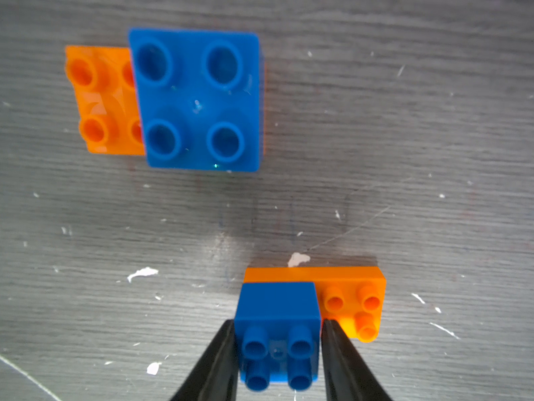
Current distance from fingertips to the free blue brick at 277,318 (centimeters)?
Approx. 2 centimeters

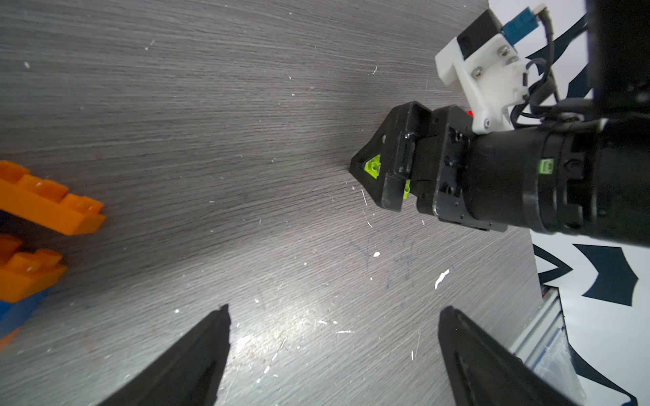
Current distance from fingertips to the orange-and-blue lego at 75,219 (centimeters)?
Approx. 12 centimeters

